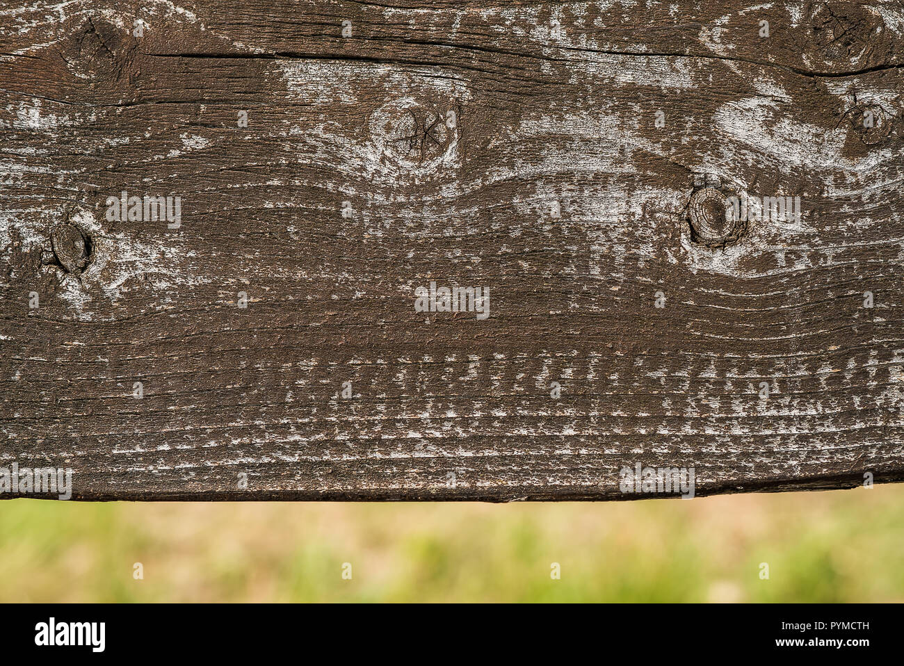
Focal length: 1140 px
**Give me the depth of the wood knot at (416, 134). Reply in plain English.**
Seen from the camera, the wood knot at (416, 134) lies at a depth of 34.7 cm.

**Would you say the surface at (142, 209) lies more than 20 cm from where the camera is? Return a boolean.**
True

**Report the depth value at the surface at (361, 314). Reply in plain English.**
From where the picture was taken, the surface at (361, 314) is about 34.8 cm away.

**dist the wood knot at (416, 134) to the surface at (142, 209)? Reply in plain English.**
The vector from the wood knot at (416, 134) to the surface at (142, 209) has a length of 8.6 cm.

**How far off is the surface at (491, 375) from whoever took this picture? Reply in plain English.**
The z-distance from the camera to the surface at (491, 375) is 35.2 cm.

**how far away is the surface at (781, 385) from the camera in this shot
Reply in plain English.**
Measured from the camera, the surface at (781, 385) is 35.4 cm away.

